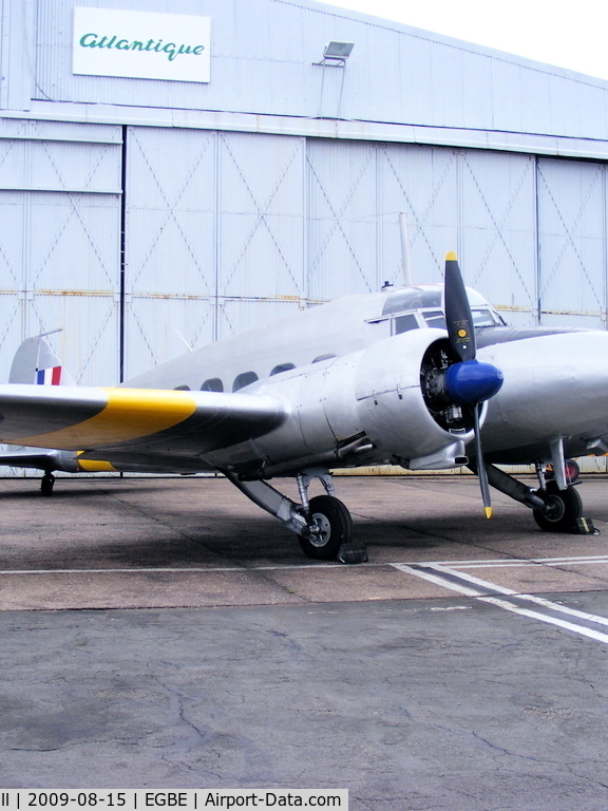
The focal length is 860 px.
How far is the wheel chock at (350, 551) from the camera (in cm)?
914.8
